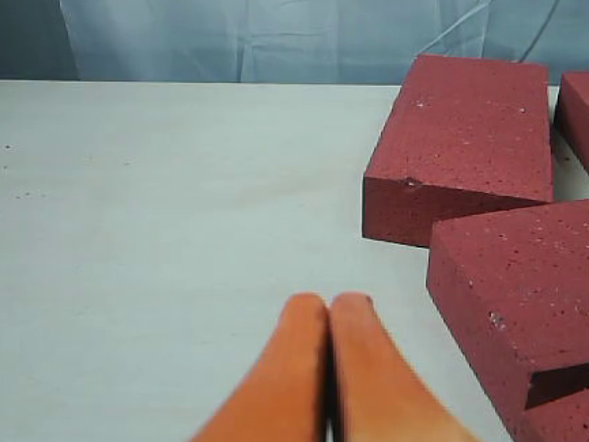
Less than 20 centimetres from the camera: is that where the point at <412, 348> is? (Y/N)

N

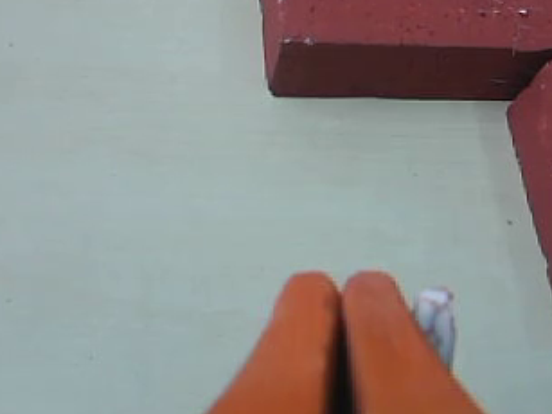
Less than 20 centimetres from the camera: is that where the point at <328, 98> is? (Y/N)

N

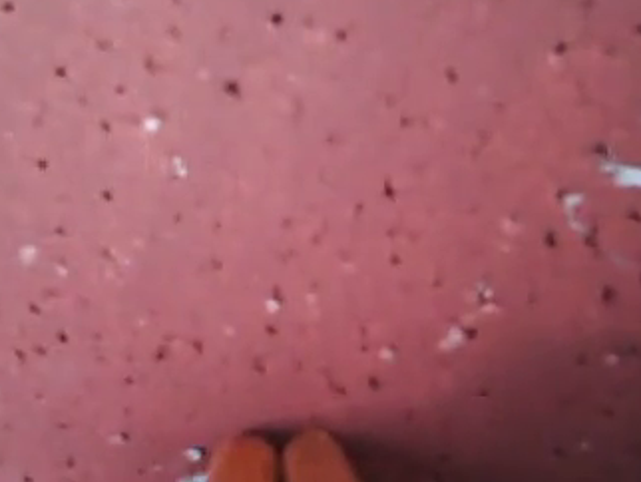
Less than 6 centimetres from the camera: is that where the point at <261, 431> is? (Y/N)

N

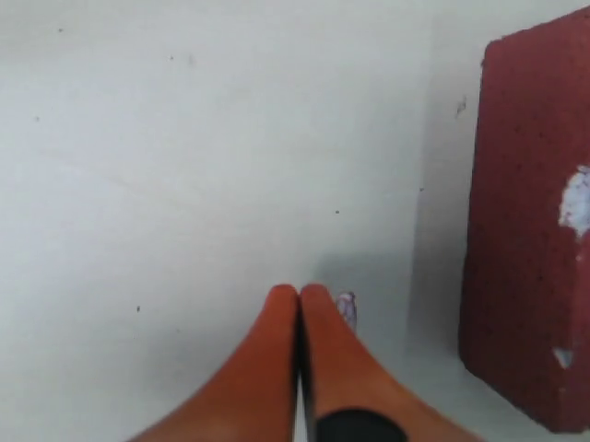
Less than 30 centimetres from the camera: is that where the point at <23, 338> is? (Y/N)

Y

